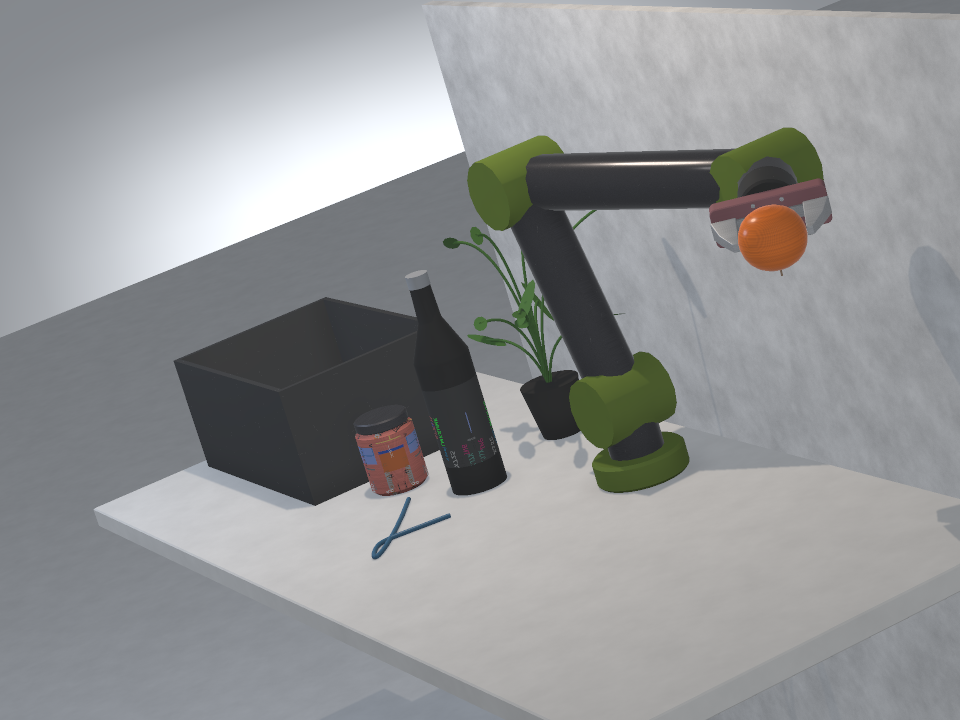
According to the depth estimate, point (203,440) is four hundred forty-five centimetres from the camera.
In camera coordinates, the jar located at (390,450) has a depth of four hundred six centimetres.
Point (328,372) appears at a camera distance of four hundred thirteen centimetres.
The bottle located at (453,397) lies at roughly three hundred ninety-six centimetres from the camera.
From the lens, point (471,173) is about three hundred eighty-four centimetres away.
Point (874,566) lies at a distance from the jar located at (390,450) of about ninety-one centimetres.
